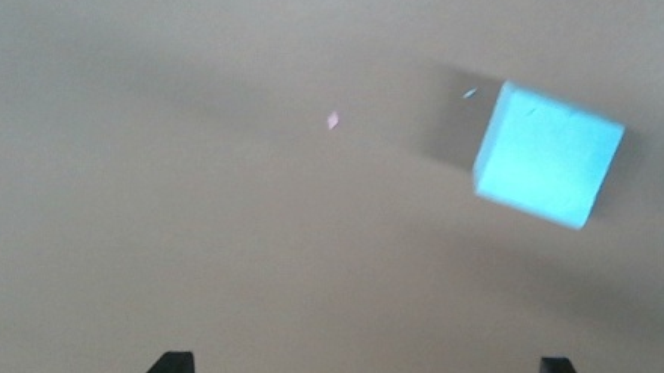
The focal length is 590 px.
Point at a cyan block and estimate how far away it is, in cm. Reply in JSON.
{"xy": [545, 154], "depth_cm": 31.1}
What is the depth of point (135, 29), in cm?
37.8
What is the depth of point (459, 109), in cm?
36.9
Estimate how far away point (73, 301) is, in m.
0.434
